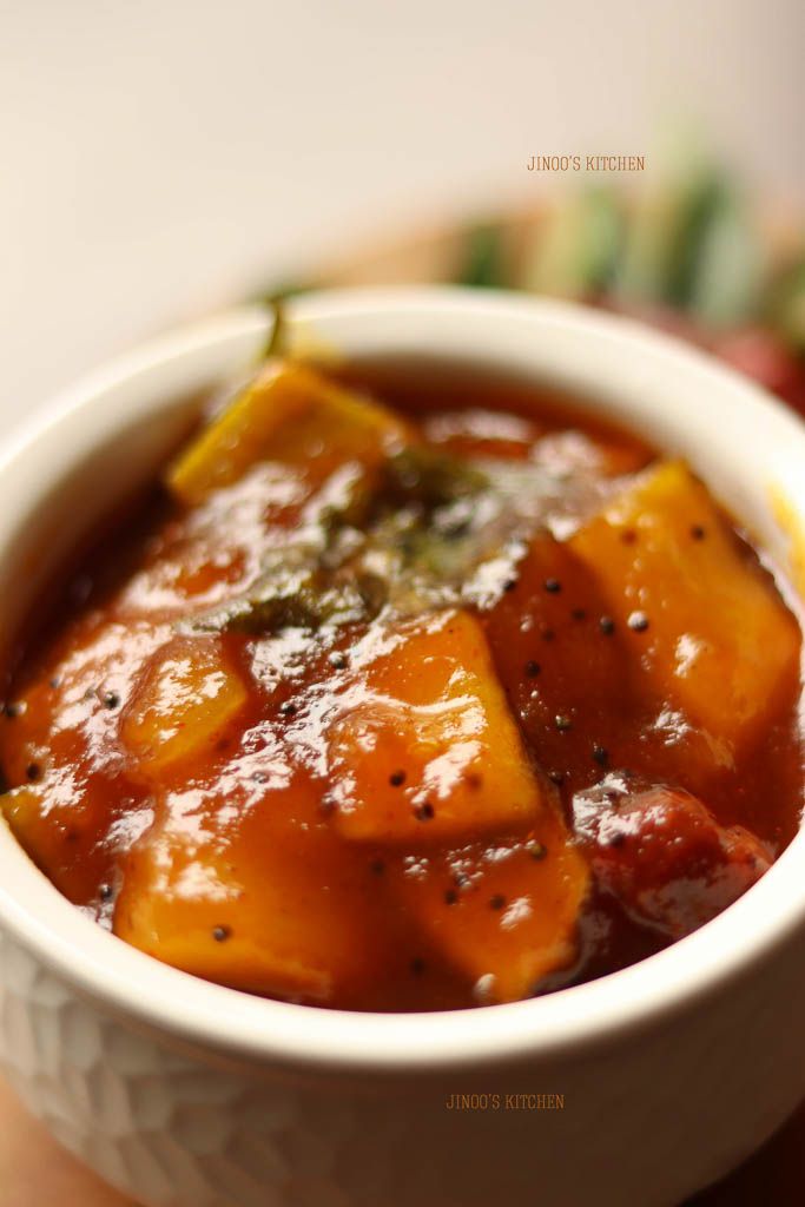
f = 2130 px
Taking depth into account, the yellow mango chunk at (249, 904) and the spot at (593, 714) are forty-two millimetres apart.
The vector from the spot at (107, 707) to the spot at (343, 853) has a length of thirty-one millimetres.
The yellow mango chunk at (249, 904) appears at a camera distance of one hundred ninety-nine millimetres.
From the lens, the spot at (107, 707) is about two hundred eighteen millimetres away.
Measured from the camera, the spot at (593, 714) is two hundred eighteen millimetres away.
